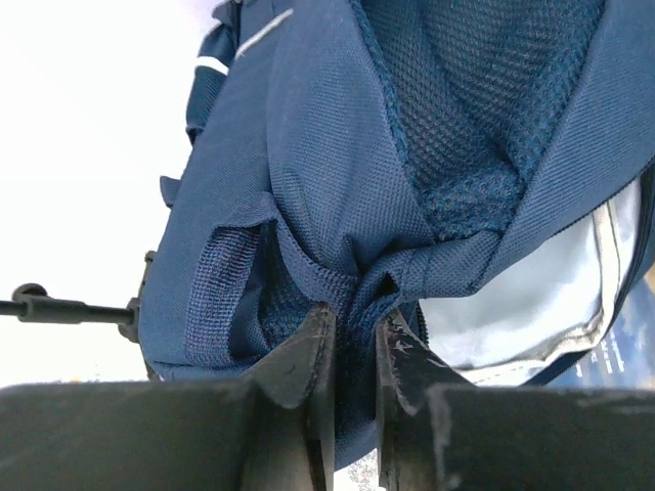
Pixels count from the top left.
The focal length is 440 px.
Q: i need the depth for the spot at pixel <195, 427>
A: 3.3 centimetres
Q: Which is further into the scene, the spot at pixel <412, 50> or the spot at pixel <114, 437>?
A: the spot at pixel <412, 50>
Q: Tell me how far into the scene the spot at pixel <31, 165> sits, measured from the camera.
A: 44.4 centimetres
